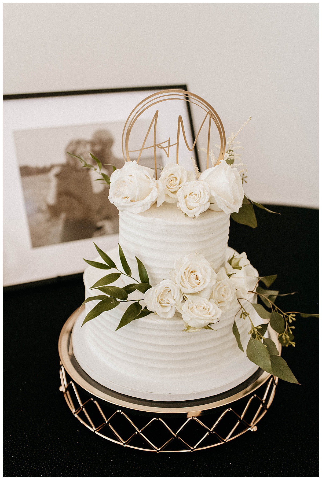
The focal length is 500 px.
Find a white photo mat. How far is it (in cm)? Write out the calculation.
Position in the image: (13, 192)
Edges: (3, 283), (111, 91)
Size in pixels = sqrt((111 - 3)^2 + (283 - 91)^2) = 220 px
Actual size ≈ 49.3 cm
Distance = focal length * actual size / size in pixels = 500 * 49.3 / 220 = 112.0 cm
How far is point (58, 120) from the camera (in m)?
1.117
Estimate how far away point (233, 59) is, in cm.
122.2
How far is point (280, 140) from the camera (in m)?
1.323
